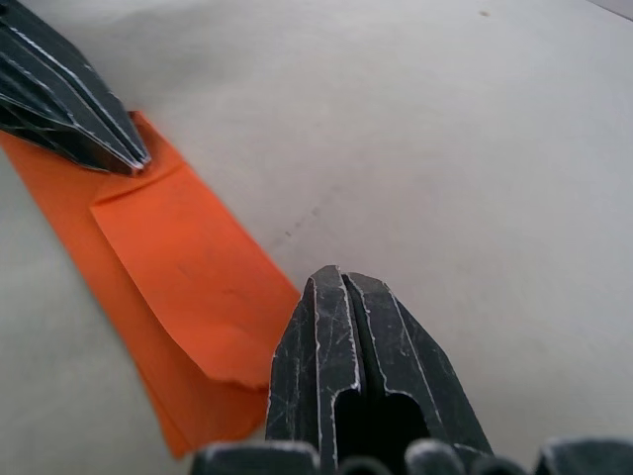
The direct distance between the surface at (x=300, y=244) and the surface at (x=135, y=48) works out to 105 millimeters.
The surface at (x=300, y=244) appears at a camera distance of 108 millimeters.
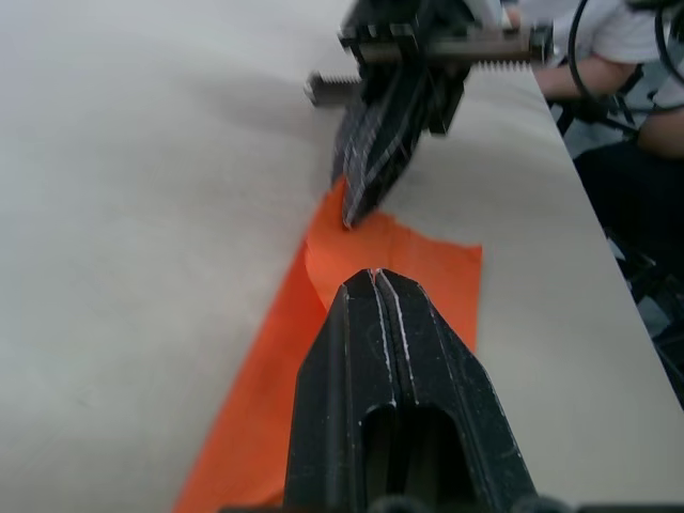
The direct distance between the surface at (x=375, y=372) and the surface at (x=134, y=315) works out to 93 millimeters.
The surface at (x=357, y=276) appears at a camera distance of 94 millimeters.
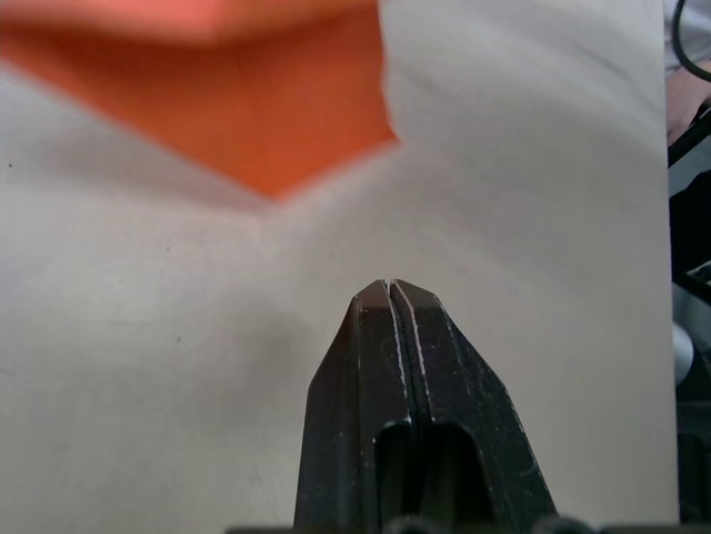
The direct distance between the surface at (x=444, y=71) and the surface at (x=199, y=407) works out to 231 millimeters.
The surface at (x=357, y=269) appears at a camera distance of 170 millimeters.
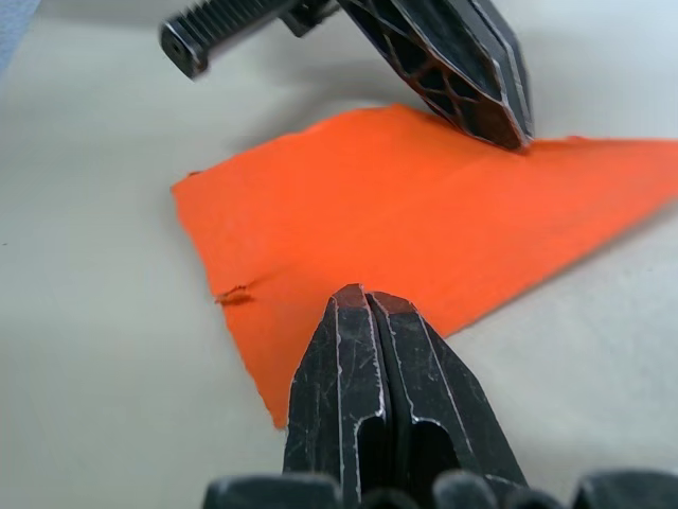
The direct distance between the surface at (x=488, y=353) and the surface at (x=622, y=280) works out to 40 millimeters.
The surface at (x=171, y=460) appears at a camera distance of 87 millimeters.
